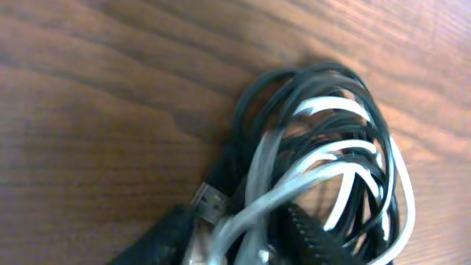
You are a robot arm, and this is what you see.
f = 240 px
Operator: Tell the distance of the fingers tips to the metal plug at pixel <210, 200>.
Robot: Approx. 1.2 cm.
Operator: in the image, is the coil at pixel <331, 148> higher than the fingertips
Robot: Yes.
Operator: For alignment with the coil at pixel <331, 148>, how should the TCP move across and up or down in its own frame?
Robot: Right 4.1 cm / up 2.2 cm.
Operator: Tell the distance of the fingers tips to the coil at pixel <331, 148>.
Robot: Approx. 5.0 cm.
